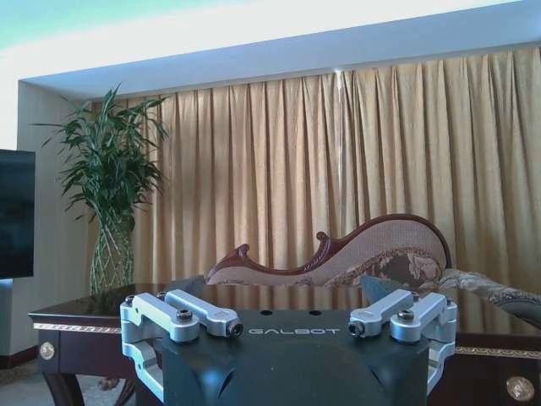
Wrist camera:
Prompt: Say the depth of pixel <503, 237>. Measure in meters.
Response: 2.50

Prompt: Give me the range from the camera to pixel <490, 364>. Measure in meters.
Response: 0.63

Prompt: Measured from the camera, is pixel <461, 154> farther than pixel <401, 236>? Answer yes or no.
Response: yes

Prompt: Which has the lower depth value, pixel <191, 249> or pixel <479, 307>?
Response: pixel <479, 307>

